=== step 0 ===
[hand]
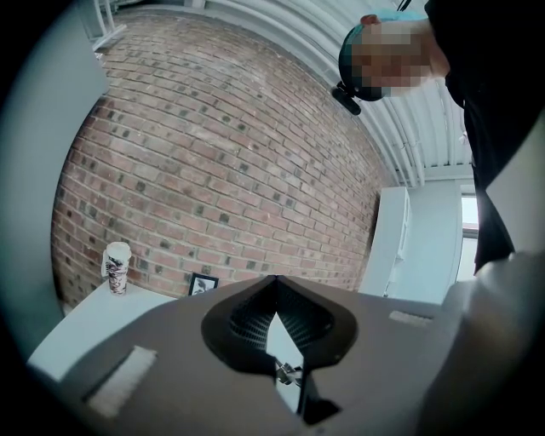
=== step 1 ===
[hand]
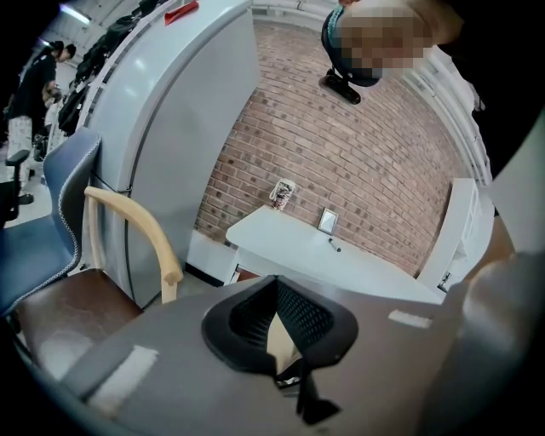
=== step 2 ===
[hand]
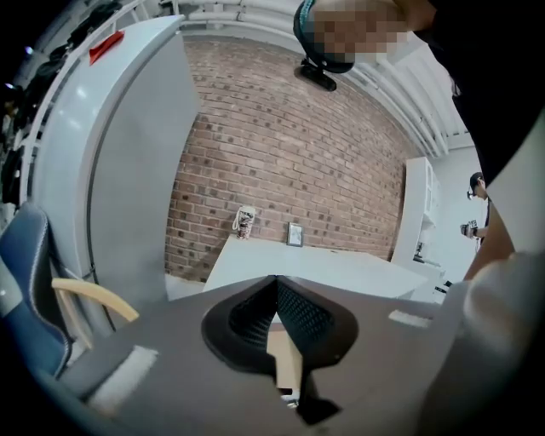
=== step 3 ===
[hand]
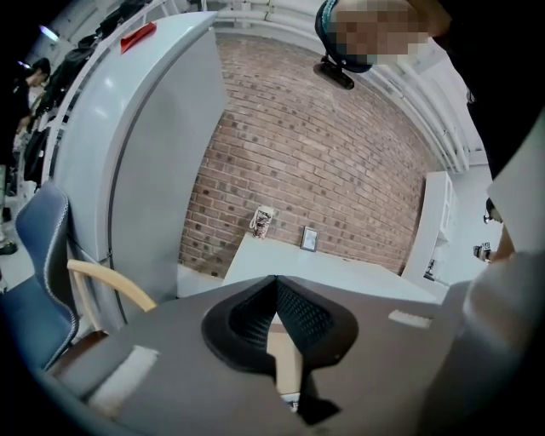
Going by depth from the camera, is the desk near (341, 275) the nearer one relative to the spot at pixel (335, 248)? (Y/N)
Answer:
Y.
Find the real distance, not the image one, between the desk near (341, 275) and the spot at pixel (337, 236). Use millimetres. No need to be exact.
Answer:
396
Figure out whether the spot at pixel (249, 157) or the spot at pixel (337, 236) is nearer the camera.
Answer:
spot at pixel (249, 157)
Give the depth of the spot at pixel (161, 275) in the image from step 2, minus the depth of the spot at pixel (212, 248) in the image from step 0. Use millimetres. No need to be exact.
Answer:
90
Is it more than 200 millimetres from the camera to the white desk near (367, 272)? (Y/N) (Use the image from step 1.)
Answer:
Y.
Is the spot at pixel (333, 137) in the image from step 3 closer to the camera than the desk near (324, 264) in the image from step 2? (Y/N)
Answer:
N.
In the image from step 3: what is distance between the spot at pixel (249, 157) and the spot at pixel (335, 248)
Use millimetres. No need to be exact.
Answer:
871
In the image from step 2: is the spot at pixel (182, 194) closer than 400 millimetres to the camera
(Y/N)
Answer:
N.
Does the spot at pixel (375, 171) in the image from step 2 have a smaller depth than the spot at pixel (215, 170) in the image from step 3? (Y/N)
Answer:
N.
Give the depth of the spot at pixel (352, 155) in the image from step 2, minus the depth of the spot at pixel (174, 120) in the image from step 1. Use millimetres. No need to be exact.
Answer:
621
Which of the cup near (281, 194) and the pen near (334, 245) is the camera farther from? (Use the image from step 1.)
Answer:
cup
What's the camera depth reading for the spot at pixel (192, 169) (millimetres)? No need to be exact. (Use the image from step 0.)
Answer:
438
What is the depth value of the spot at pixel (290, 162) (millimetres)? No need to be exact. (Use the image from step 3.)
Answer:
782
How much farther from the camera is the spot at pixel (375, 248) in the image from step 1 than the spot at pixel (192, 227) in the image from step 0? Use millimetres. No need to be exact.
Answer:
381
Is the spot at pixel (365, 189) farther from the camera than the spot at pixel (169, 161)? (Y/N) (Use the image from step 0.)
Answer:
Y.
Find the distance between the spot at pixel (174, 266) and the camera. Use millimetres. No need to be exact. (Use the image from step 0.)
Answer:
422
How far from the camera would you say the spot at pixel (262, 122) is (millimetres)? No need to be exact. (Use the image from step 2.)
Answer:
738
